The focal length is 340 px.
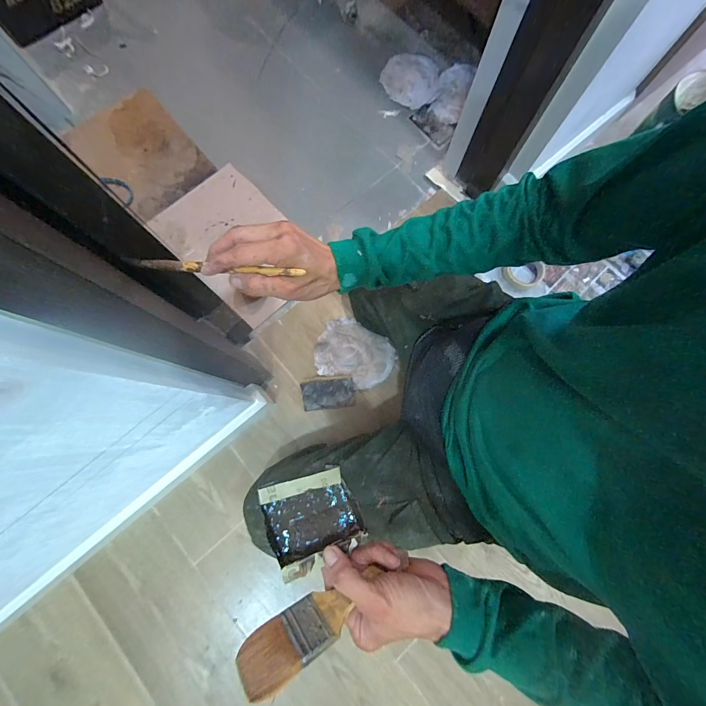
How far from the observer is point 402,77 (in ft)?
3.131

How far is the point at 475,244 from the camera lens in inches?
14.28

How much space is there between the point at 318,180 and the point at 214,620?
3.393 feet

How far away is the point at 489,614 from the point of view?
11.48 inches

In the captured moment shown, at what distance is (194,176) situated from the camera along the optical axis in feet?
2.865

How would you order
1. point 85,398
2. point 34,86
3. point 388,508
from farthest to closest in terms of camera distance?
1. point 34,86
2. point 388,508
3. point 85,398

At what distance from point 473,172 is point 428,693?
3.809 feet

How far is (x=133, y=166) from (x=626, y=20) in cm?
105.8

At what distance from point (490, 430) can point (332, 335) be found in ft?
1.491

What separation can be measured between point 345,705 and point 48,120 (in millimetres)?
1533

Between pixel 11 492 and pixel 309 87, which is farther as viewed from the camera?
pixel 309 87

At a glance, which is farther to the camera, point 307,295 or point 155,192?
point 155,192

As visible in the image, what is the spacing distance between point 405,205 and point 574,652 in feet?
2.899

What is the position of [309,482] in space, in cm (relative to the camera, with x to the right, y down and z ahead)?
(-4.2, 12.5, 32.3)

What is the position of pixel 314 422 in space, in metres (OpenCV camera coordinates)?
(-0.089, 0.158, 0.768)

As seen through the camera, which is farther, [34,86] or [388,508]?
[34,86]

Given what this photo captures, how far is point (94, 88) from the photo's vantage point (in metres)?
0.922

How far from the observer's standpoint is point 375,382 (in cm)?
77.6

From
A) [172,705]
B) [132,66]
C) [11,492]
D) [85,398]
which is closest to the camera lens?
[85,398]

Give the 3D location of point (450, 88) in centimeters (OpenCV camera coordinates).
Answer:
(27.1, -73.6, 93.7)

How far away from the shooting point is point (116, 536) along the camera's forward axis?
0.708 meters

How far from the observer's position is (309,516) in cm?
34.6

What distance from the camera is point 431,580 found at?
308 millimetres
